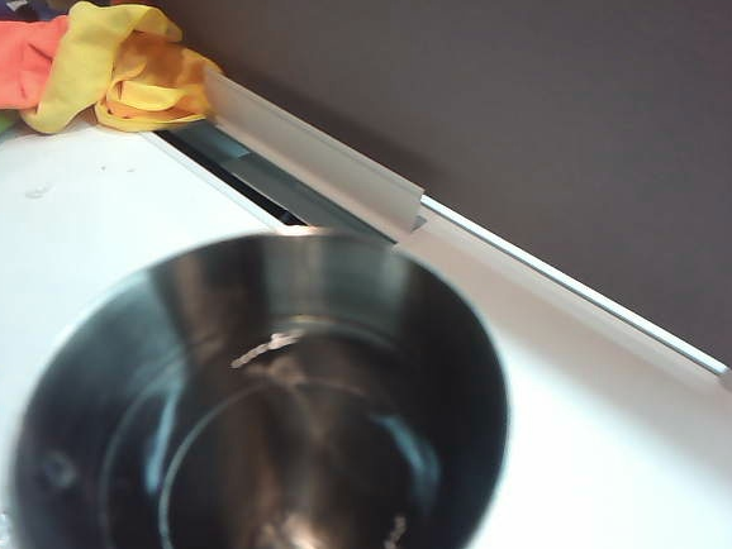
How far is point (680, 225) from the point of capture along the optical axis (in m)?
0.440

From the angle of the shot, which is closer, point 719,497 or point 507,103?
point 719,497

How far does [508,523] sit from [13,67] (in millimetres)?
675

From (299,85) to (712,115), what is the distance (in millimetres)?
430

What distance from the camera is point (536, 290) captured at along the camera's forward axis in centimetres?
55.9

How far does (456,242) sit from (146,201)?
33.0 centimetres

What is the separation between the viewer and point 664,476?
425 mm

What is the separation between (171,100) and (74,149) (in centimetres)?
12.5

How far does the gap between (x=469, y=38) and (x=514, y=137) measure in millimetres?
92

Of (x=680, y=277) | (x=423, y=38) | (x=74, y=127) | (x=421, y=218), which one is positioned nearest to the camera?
(x=680, y=277)

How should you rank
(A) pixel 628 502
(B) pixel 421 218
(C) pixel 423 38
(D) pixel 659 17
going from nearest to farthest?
1. (D) pixel 659 17
2. (A) pixel 628 502
3. (C) pixel 423 38
4. (B) pixel 421 218

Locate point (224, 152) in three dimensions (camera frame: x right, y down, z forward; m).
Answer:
(-0.171, -0.148, 0.700)

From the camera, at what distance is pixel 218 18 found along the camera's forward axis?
0.696m

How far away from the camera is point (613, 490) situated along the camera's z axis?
413 mm

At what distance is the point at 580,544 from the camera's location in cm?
38.4

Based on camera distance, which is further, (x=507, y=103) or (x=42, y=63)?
(x=42, y=63)

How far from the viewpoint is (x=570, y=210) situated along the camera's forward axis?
50.1 centimetres

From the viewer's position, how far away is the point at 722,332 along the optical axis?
46.0 centimetres

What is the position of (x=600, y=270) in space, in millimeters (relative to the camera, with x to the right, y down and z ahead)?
(209, -4, 510)

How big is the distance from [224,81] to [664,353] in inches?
22.57

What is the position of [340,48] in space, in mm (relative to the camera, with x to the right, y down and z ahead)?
(-27, -232, 589)

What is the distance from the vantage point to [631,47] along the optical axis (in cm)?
39.8
